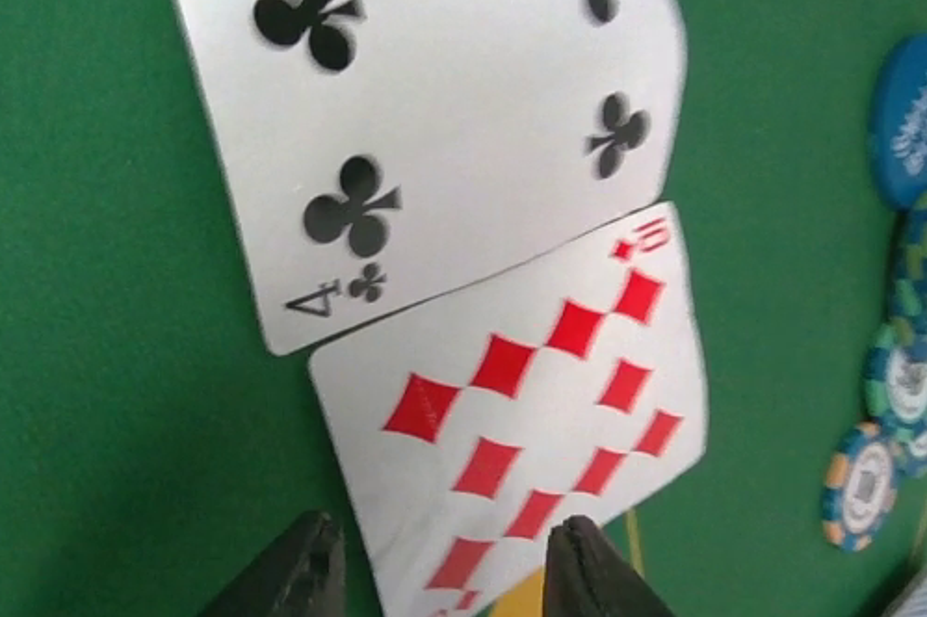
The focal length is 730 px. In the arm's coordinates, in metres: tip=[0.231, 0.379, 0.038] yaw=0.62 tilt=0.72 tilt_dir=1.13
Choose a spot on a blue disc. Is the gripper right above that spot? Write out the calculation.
Blue disc: pixel (916, 112)
Where the gripper would land: (366, 484)
Error right in the picture: about 0.172 m
Error up in the picture: about 0.064 m
Picture right, in the arm's axes = (cos(yaw), sin(yaw)) = (cos(0.62), sin(0.62)) = (0.814, 0.581)
Picture up, in the arm's axes = (-sin(yaw), cos(yaw)) = (-0.581, 0.814)
Move = error right * picture right + error up * picture up = 0.172 * (0.814, 0.581) + 0.064 * (-0.581, 0.814) = (0.103, 0.152) m
Target = tip + move = (0.231, 0.379) + (0.103, 0.152) = (0.334, 0.531) m
Length of the move = sqrt(0.103^2 + 0.152^2) = 0.184 m
Lined up (within 0.02 m)? 0.184 >= 0.02, so no
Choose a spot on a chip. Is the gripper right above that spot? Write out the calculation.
Chip: pixel (862, 474)
Where the gripper would land: (366, 484)
Error right in the picture: about 0.166 m
Error up in the picture: about -0.041 m
Picture right, in the arm's axes = (cos(yaw), sin(yaw)) = (cos(0.62), sin(0.62)) = (0.814, 0.581)
Picture up, in the arm's axes = (-sin(yaw), cos(yaw)) = (-0.581, 0.814)
Move = error right * picture right + error up * picture up = 0.166 * (0.814, 0.581) + (-0.041) * (-0.581, 0.814) = (0.159, 0.063) m
Target = tip + move = (0.231, 0.379) + (0.159, 0.063) = (0.390, 0.442) m
Length of the move = sqrt(0.159^2 + 0.063^2) = 0.171 m
Lined up (within 0.02 m)? 0.171 >= 0.02, so no
